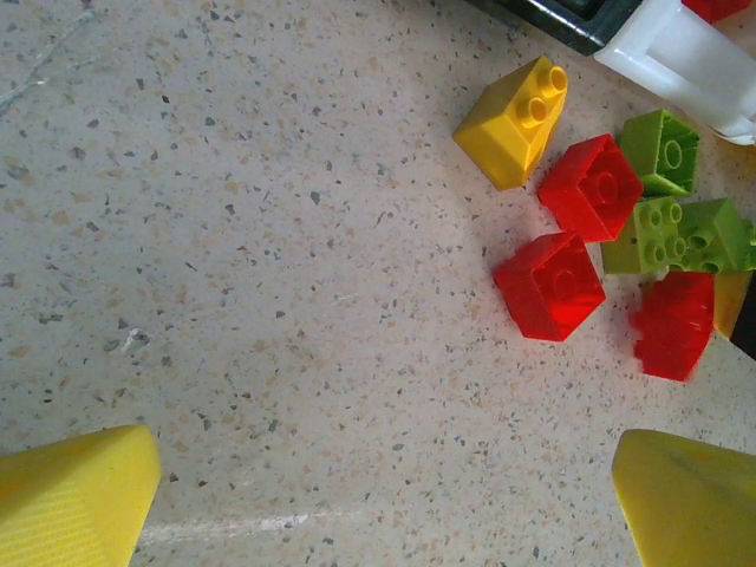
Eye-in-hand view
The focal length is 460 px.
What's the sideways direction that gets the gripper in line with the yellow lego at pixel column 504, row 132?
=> right
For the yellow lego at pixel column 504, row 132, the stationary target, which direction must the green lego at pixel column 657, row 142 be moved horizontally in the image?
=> left
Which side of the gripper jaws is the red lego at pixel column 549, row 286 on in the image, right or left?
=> right
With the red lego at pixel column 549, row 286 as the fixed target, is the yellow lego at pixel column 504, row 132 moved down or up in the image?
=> down
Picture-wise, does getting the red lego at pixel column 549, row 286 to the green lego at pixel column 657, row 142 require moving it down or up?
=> up
